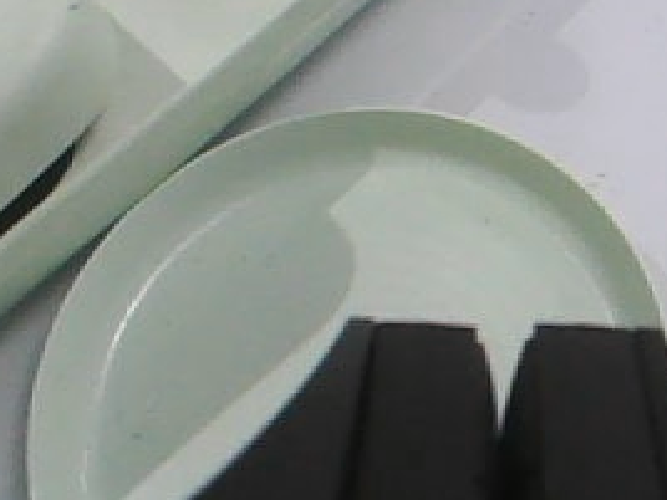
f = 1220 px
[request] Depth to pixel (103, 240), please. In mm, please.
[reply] Roughly 385 mm.
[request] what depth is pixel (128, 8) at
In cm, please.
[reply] The camera is 37.6 cm from pixel (128, 8).
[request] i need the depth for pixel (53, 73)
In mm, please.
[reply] I'd say 318 mm.
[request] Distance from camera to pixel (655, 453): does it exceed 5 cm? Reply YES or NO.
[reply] YES.
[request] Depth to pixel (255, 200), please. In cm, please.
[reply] Looks like 39.9 cm.
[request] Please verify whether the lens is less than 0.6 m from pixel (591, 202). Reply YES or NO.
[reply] YES.
